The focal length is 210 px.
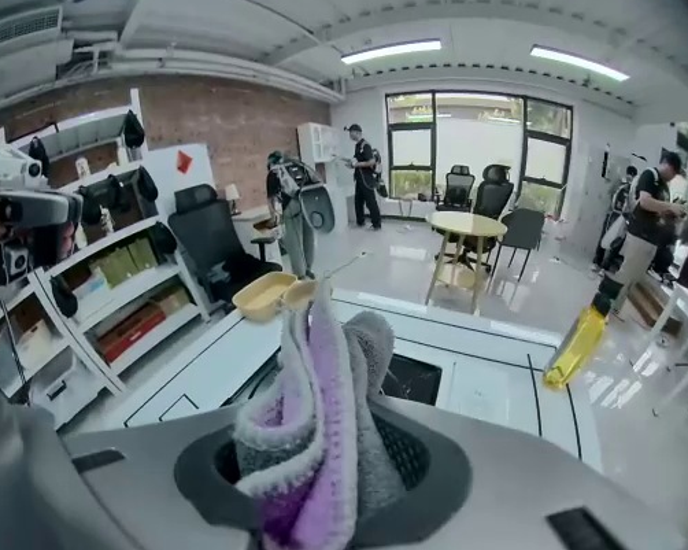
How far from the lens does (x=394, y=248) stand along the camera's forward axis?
304.7cm

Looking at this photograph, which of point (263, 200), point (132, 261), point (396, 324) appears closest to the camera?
point (396, 324)

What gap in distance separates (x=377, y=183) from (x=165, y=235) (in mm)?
3307

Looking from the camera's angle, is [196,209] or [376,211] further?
[376,211]

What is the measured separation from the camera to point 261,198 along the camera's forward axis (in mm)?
2959

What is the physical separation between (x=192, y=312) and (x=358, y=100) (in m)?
4.919

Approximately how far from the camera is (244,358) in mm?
373

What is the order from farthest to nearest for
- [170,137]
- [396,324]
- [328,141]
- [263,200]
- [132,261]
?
1. [328,141]
2. [263,200]
3. [170,137]
4. [132,261]
5. [396,324]

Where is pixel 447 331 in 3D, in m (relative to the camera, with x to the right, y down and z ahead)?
(0.221, 0.116, 0.411)

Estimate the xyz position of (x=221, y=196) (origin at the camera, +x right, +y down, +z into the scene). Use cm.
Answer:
(-156.3, -104.6, 235.3)

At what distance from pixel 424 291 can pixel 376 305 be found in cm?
171.8

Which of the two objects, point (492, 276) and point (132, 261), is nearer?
point (132, 261)

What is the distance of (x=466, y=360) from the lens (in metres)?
0.346

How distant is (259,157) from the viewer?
2782mm

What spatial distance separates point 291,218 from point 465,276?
5.418 feet

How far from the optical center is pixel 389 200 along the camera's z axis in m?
4.522

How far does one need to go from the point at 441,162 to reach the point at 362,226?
217.3 cm

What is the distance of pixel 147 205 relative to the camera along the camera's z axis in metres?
1.356

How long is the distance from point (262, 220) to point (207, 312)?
1.247 meters

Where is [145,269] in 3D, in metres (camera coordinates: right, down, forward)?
(-1.718, -0.085, 1.354)

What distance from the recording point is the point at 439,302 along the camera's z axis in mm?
1884

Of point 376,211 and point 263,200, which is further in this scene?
point 376,211

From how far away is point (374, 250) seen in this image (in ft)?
9.967
